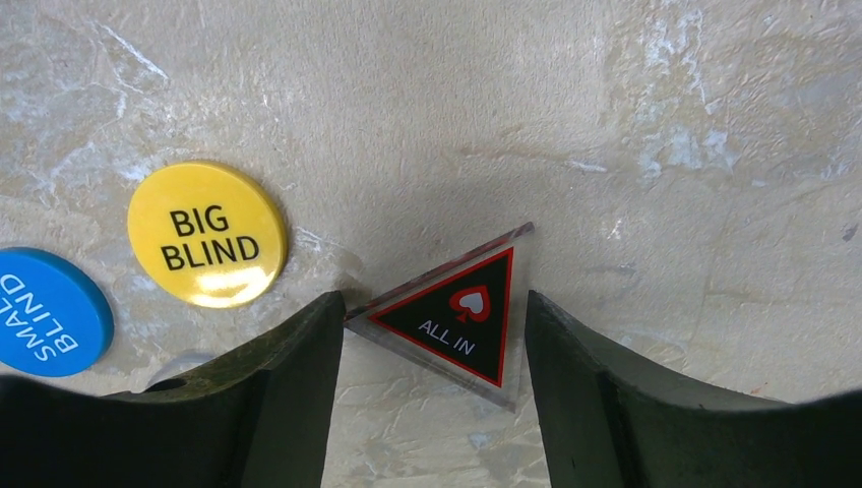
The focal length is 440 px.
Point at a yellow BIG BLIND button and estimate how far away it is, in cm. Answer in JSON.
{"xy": [207, 236], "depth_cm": 14.1}
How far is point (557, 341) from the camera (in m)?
0.111
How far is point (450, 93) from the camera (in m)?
0.127
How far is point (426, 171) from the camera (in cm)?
13.6
